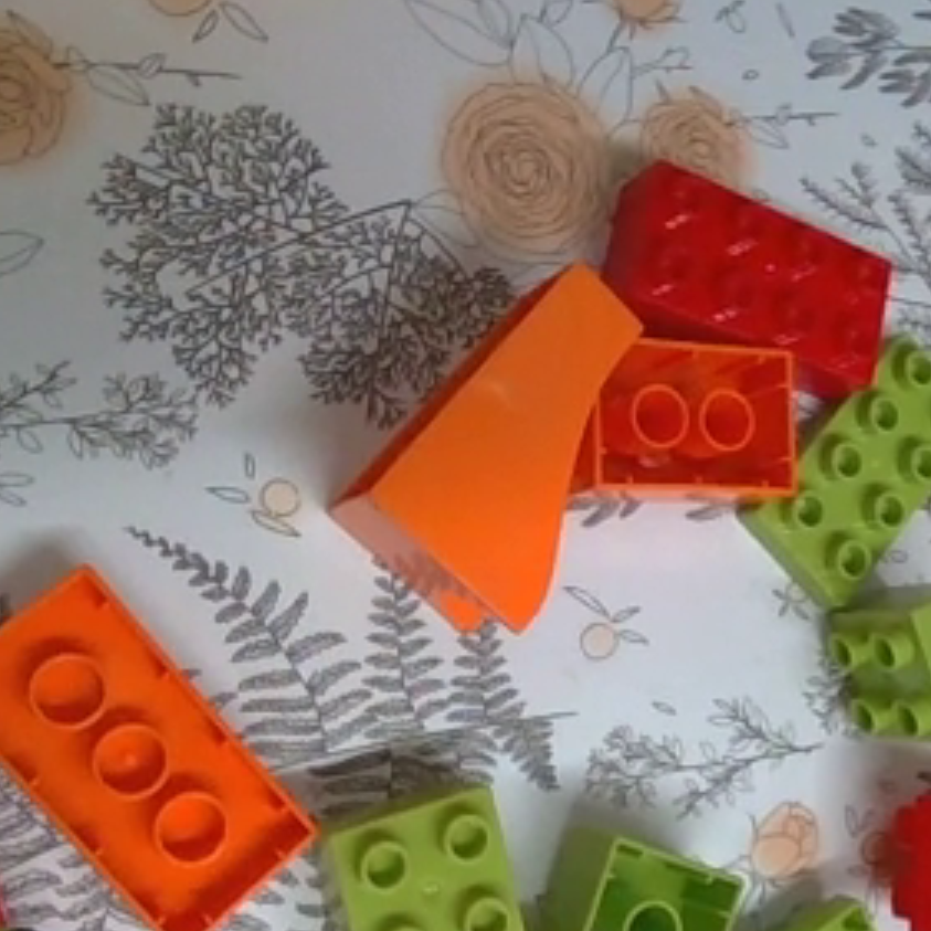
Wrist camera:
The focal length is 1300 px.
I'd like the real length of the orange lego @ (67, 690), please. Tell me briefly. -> I'd put the orange lego @ (67, 690) at 6.2 cm.
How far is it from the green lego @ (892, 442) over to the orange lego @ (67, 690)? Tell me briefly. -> They're about 18.6 cm apart.
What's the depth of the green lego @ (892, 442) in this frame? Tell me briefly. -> Depth: 30.7 cm.
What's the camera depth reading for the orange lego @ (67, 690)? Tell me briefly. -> I'd say 22.1 cm.
